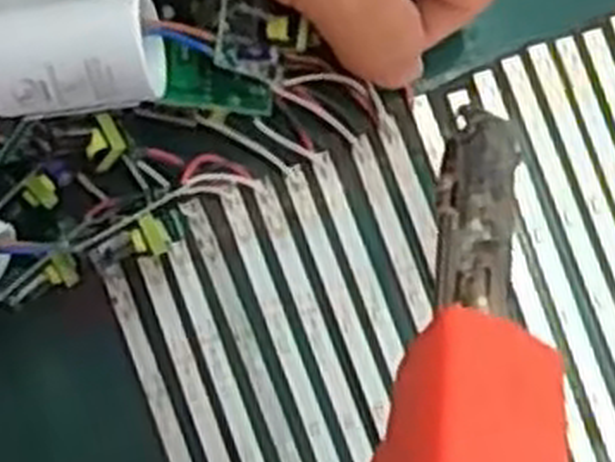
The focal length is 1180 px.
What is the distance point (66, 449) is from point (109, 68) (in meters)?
0.12

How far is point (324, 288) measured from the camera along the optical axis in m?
0.35

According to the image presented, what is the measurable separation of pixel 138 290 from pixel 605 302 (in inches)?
5.38

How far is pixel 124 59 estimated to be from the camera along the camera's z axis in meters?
0.28

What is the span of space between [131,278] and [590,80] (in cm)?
15.1

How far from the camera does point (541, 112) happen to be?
361mm

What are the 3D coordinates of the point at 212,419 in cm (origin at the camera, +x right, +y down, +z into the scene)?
(-2.7, 5.4, 33.9)

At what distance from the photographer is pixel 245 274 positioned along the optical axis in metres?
0.35

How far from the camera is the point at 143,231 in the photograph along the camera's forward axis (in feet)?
1.04

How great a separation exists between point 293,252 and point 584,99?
10.0 cm

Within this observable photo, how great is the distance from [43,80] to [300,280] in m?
0.10

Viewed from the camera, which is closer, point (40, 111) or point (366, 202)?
point (40, 111)

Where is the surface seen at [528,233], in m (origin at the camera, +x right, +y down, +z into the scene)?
(0.064, 0.001, 0.354)

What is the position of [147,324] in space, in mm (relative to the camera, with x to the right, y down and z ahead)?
(-47, 28, 344)

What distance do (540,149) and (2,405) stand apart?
17.7 cm

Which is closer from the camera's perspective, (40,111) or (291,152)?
(40,111)

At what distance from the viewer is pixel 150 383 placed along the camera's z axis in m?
0.34

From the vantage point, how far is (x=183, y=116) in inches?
13.36

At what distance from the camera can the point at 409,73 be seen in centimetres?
35.2

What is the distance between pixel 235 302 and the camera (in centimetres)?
34.7
